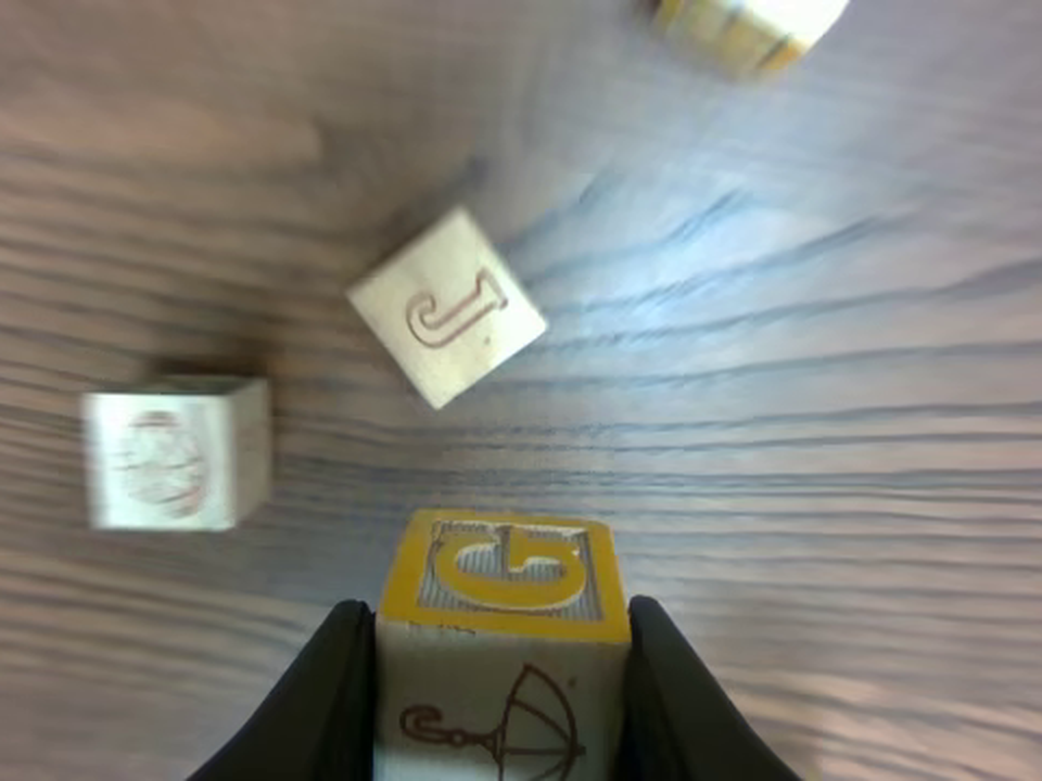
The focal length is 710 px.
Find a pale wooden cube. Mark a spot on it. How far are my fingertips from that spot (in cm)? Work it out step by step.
Where the fingertips would meet: pixel (471, 641), depth ≈ 9.5 cm
Pale wooden cube: pixel (443, 304), depth ≈ 14.3 cm
Ahead = object depth − fingertip depth = 14.3 − 9.5 = 4.8 cm
Right of the fingertips ≈ -0.6 cm
Down from the fingertips ≈ -5.1 cm
Straight-line distance = √(ahead² + right² + down²) = √(4.8² + (-0.6)² + (-5.1)²) = 7.0 cm
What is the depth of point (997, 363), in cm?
17.3
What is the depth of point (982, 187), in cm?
16.5
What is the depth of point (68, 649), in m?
0.191
